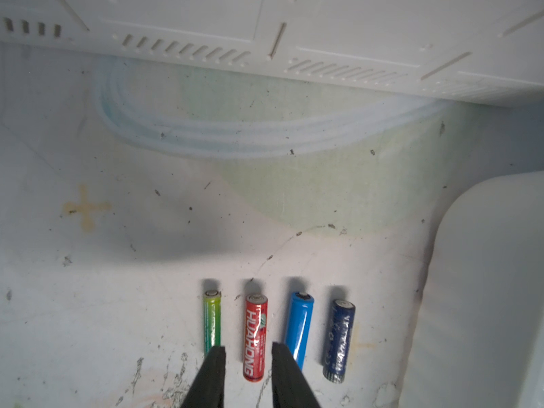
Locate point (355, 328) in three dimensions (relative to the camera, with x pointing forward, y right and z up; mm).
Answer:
(156, 55, -79)

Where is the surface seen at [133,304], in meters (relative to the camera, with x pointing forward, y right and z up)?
(0.125, -0.082, -0.056)

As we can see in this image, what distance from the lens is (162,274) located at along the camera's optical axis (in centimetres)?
12.7

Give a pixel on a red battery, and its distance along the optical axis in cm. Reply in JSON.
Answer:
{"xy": [254, 328], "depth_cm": 12.9}

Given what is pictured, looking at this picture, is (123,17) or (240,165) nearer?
(123,17)

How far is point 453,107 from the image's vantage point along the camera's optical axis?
0.15 meters

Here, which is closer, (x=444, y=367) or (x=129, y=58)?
(x=129, y=58)

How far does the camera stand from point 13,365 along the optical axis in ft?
0.37

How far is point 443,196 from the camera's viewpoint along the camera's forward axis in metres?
0.16

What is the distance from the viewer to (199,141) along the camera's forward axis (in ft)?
0.41

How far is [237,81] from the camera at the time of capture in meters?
0.13

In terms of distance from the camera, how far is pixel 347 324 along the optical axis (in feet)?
0.46

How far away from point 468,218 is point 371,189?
51 millimetres

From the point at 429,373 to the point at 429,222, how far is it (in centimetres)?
8.6

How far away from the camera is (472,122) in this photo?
158 millimetres

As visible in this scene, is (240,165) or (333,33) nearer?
(333,33)

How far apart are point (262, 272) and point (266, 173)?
0.183 ft

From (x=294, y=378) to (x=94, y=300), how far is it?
4.75 inches
